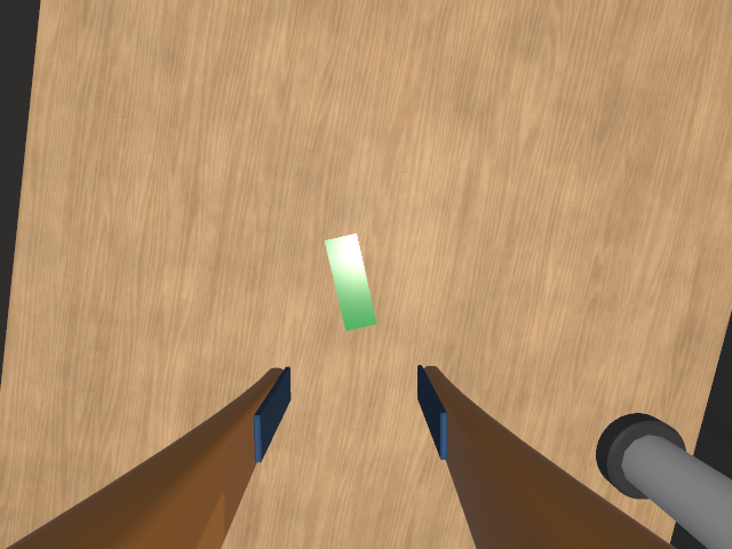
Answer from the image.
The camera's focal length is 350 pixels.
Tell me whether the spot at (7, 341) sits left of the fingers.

Yes

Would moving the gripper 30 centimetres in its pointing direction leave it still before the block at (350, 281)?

No

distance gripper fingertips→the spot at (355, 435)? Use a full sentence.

The spot at (355, 435) lies roughly 26.8 centimetres from the fingertips.

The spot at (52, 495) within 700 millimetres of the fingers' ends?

Yes

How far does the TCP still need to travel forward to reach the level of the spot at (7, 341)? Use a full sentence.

Depth-wise, along the approach, the spot at (7, 341) lies in front of the fingers by 21.0 centimetres.

